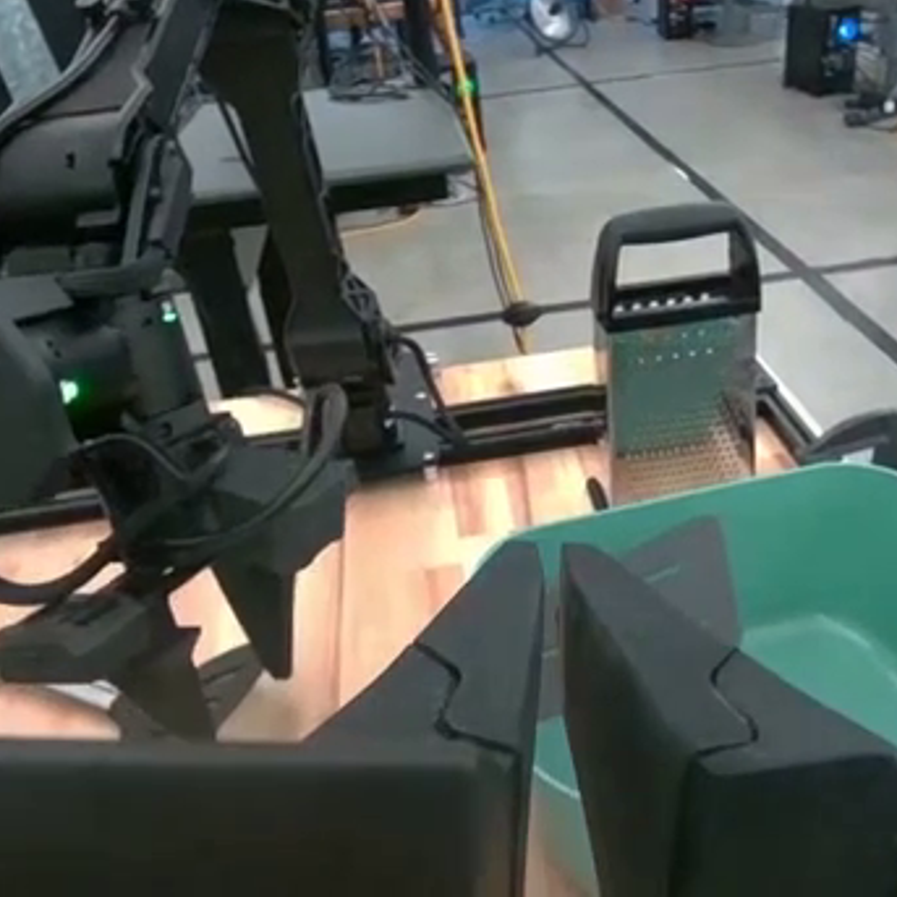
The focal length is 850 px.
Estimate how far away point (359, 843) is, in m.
0.034
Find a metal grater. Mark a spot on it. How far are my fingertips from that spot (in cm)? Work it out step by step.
Where the fingertips would meet: pixel (561, 578), depth ≈ 10.9 cm
Metal grater: pixel (676, 325), depth ≈ 59.0 cm
Forward = object depth − fingertip depth = 59.0 − 10.9 = 48.1 cm
Right of the fingertips ≈ 12.7 cm
Down from the fingertips ≈ -9.4 cm
Distance = √(forward² + right² + down²) = √(48.1² + 12.7² + (-9.4)²) = 50.6 cm
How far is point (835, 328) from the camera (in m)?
2.684
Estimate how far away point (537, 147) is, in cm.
478.0
